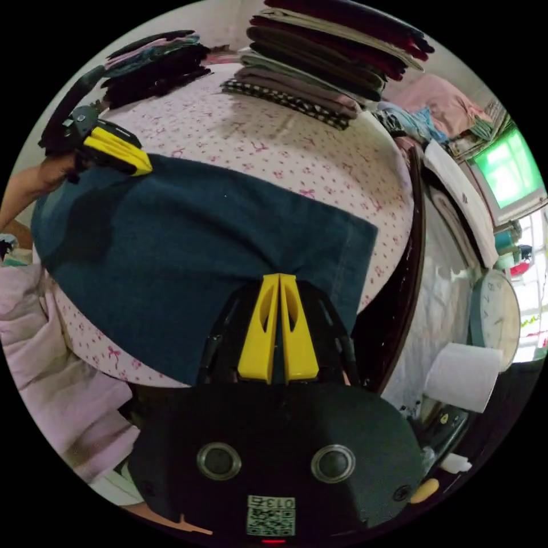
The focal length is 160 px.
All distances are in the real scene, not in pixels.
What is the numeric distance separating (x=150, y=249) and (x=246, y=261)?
0.440ft

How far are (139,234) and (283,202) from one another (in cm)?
21.4

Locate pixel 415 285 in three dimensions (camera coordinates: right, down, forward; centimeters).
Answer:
(25.2, 1.2, 21.3)

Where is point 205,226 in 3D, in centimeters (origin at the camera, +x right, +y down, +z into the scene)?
(-8.8, -6.7, 19.0)

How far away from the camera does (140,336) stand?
158mm

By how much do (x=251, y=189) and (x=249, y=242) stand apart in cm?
8.2

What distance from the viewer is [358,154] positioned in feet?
0.907

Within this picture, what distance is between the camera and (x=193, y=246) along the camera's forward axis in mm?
187

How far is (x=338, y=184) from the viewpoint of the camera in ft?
0.804

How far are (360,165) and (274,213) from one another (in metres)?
0.258

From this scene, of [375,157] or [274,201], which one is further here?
[375,157]

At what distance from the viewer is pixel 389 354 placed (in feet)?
0.655

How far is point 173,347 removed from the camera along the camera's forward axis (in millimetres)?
165

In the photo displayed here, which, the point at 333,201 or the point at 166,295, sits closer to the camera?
the point at 166,295

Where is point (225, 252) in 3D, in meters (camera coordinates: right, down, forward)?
(-0.059, -0.033, 0.193)

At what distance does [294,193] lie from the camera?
22.2 centimetres

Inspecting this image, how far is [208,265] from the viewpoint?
0.616 ft

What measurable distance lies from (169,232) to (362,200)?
32.3 cm

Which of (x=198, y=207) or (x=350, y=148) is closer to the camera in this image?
(x=198, y=207)

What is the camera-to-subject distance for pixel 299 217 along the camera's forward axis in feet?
0.707

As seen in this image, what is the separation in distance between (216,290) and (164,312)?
75mm
